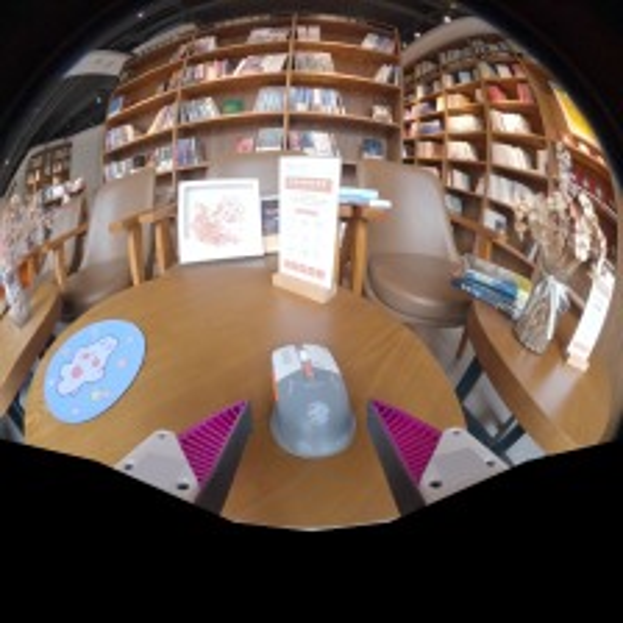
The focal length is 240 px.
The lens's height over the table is 0.191 m.
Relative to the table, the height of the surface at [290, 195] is 0.153 m.
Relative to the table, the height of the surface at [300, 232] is 0.098 m.
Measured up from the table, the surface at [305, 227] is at 0.107 m.
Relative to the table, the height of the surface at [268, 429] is 0.000 m.
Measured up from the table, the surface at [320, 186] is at 0.172 m.
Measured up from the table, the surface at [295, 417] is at 0.031 m.
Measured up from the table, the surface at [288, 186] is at 0.168 m.
